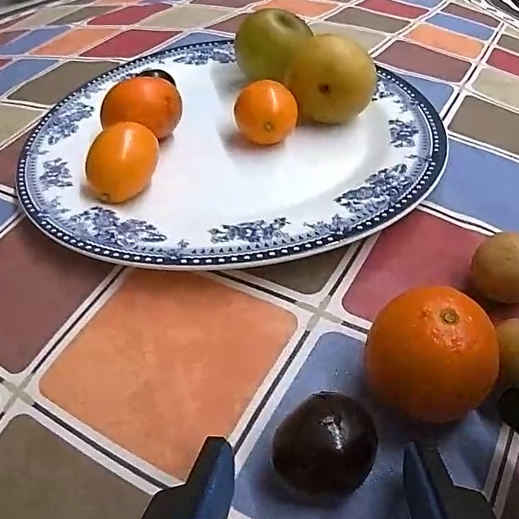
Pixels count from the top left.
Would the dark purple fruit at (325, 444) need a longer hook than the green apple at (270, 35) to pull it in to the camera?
no
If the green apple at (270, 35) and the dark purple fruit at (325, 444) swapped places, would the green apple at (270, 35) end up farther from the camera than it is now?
no
